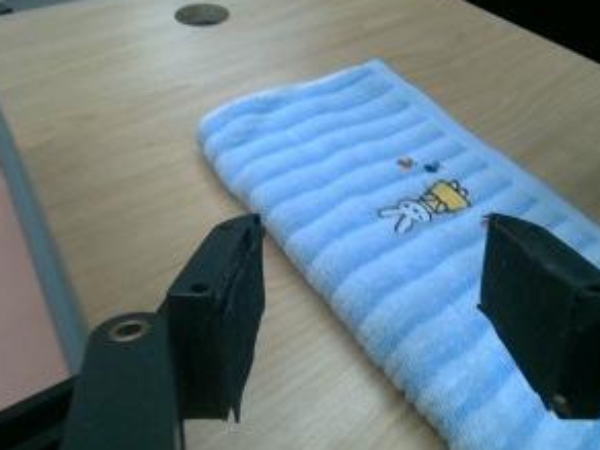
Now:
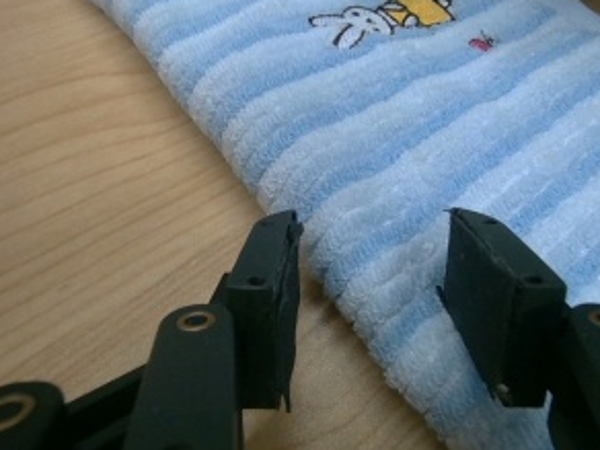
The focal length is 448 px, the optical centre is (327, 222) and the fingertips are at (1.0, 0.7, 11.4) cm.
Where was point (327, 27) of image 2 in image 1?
[390, 218]
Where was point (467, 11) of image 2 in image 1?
[478, 199]
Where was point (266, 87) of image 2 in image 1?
[358, 264]
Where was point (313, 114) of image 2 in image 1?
[389, 281]
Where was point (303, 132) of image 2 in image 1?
[384, 294]
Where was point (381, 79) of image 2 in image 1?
[427, 255]
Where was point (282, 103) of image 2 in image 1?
[369, 275]
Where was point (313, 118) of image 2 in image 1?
[389, 284]
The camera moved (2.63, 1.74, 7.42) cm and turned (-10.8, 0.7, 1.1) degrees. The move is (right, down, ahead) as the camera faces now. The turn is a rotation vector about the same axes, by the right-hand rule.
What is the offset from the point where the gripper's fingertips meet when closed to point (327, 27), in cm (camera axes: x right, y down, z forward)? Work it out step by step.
Same point in image 1: (390, 218)
Lens distortion: small
With the camera's turn undone = (390, 218) rotated by (10.8, -0.7, -1.1) degrees = (385, 131)
Shift in y = 131 - 27 = 104 px
Pixels from centre = 131 - 222 = -91 px
Depth = (focal length × move down - pixels from centre × move ahead) / shift = (448 × 1.74 - (-91) × 7.42) / 104 = (779.52 - (-675.22)) / 104 = 1454.74 / 104 = 14.0 cm
Right of the camera = (x - centre x) × depth / focal length = (327 - 327) × 14.0 / 448 = 0.0 cm
Down from the camera = (y - centre y) × depth / focal length = (27 - 222) × 14.0 / 448 = -6.1 cm
Offset = (right, down, depth) - fingertips = (0.0, -6.1, 14.0) - (1.0, 0.7, 11.4) = (-1.0, -6.8, 2.6) cm
Would the fingertips close on that exact spot? no
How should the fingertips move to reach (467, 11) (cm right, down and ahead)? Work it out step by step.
Same point in image 1: (478, 199)
Lens distortion: small
With the camera's turn undone = (478, 199) rotated by (10.8, -0.7, -1.1) degrees = (475, 110)
Shift in y = 110 - 11 = 99 px
Pixels from centre = 110 - 222 = -112 px
Depth = (focal length × move down - pixels from centre × move ahead) / shift = (448 × 1.74 - (-112) × 7.42) / 99 = (779.52 - (-831.04)) / 99 = 1610.56 / 99 = 16.3 cm
Right of the camera ≈ 5.2 cm
Down from the camera ≈ -7.8 cm
Offset = (right, down, depth) - fingertips = (5.2, -7.8, 16.3) - (1.0, 0.7, 11.4) = (4.2, -8.5, 4.9) cm
Would the fingertips close on that exact spot? no
